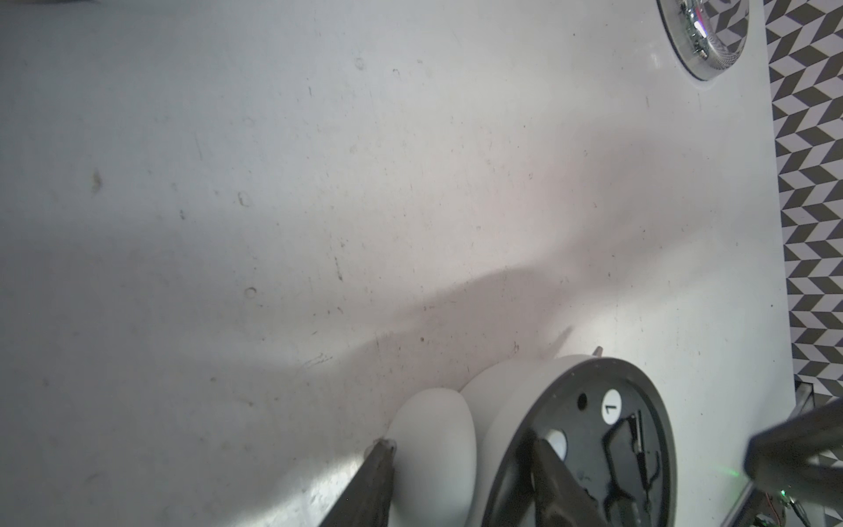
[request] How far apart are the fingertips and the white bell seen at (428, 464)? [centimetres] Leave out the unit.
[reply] 1.0
